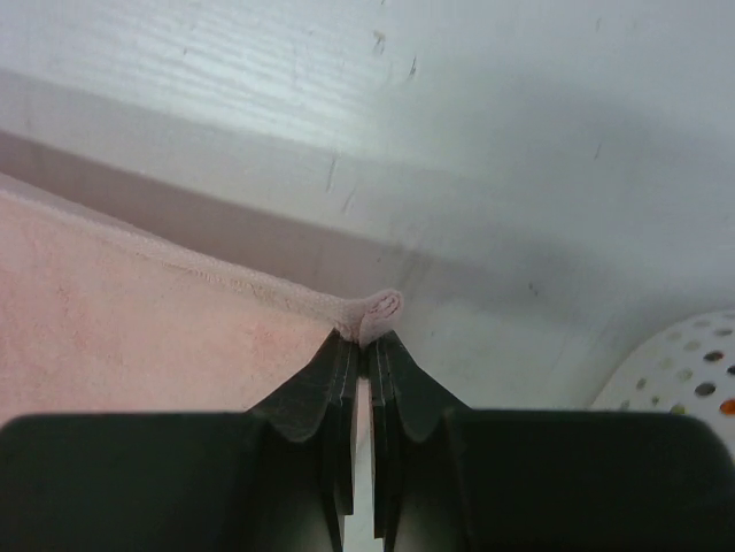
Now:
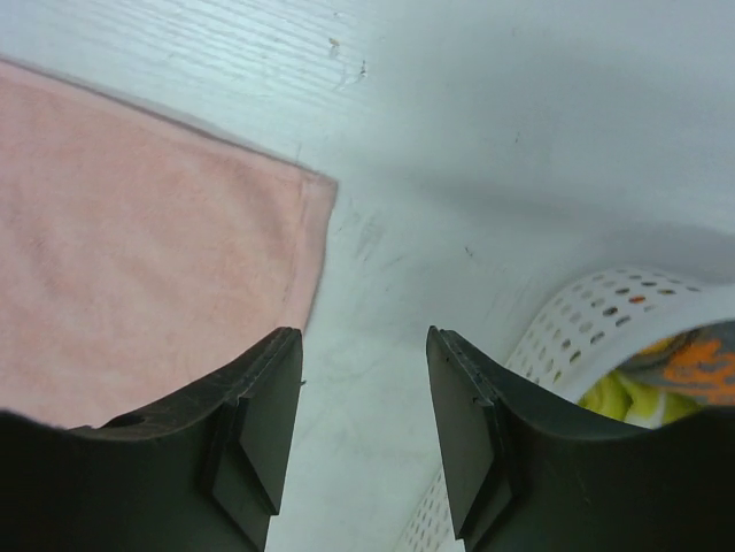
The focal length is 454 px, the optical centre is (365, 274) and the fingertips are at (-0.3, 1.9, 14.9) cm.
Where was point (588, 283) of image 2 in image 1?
[688, 331]
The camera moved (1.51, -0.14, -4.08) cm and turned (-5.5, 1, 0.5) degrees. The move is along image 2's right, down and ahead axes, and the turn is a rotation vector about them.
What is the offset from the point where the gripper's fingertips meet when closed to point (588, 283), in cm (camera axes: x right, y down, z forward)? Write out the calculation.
In image 1: (688, 331)
Lens distortion: small
Corrected for the turn = (688, 331) rotated by (5.5, -1, -0.5) degrees = (674, 284)
Disparity in x = 674 - 588 = 86 px
Pixels from centre = 674 - 365 = 309 px
Depth = (focal length * move right - pixels from centre * move ahead) / disparity = (454 * 1.51 - 309 * (-4.08)) / 86 = (685.54 - (-1260.72)) / 86 = 1946.26 / 86 = 22.6 cm
Right of the camera ~ 11.3 cm
Down from the camera ~ 0.5 cm
Offset = (right, down, depth) - fingertips = (11.3, 0.5, 22.6) - (-0.3, 1.9, 14.9) = (11.6, -1.4, 7.7) cm
Between the fingers? no
